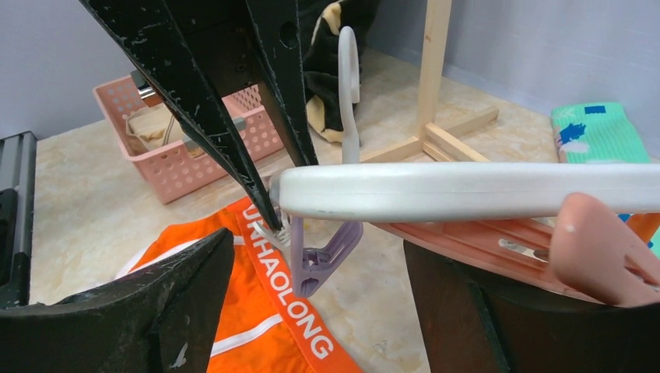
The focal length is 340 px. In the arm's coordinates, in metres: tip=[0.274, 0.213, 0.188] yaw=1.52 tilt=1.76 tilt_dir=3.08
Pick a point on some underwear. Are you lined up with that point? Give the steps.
Underwear: pixel (273, 337)
Going straight down, the gripper lands at: (323, 255)
Gap right in the picture ≈ -0.055 m
Gap up in the picture ≈ 0.039 m (measured in the arm's xy plane; from this camera angle, the point appears below the landing spot)
Picture right, in the arm's axes = (cos(yaw), sin(yaw)) = (cos(1.52), sin(1.52)) = (0.051, 0.999)
Picture up, in the arm's axes = (-sin(yaw), cos(yaw)) = (-0.999, 0.051)
Move = gap right · picture right + gap up · picture up = -0.055 · (0.051, 0.999) + 0.039 · (-0.999, 0.051) = (-0.042, -0.053) m
New position = tip + move = (0.274, 0.213) + (-0.042, -0.053) = (0.232, 0.160) m
Distance to move = √((-0.042)² + (-0.053)²) = 0.068 m
Lined up (within 0.02 m)? 0.068 ≥ 0.02, so no
